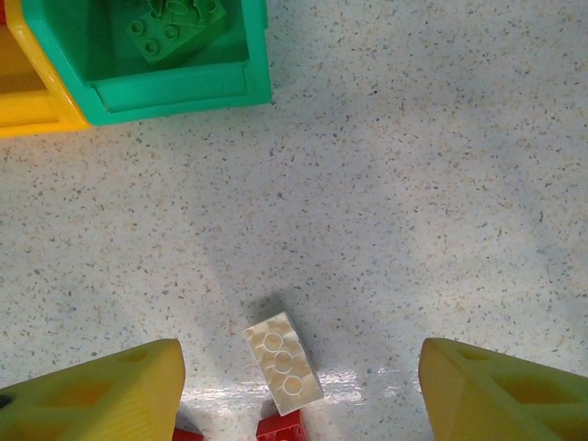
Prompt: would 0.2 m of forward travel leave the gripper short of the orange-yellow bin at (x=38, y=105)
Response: nope

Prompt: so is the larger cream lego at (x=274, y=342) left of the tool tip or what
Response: yep

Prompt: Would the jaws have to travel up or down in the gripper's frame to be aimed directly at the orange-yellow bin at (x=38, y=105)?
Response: up

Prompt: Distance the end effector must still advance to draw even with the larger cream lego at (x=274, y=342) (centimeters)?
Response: roughly 11.4 cm

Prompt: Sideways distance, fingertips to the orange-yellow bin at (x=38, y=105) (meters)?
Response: left 0.162 m

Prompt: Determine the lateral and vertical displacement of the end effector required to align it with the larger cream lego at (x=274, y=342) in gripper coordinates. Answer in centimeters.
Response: left 1.6 cm, down 10.6 cm

